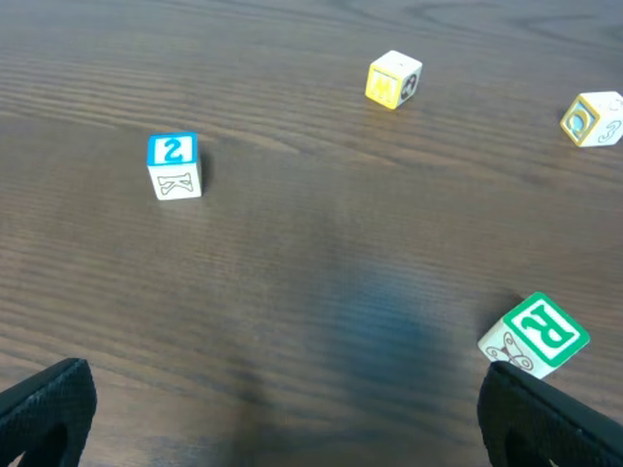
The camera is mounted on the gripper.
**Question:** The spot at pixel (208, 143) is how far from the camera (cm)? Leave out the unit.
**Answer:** 30.6

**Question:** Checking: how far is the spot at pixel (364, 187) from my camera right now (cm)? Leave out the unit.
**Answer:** 29.1

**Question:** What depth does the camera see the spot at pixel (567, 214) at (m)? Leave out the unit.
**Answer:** 0.290

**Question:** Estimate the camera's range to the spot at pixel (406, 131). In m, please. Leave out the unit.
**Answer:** 0.331

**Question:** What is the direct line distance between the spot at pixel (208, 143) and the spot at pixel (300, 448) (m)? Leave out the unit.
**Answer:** 0.213

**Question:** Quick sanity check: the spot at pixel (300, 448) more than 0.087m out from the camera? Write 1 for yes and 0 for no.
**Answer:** 1

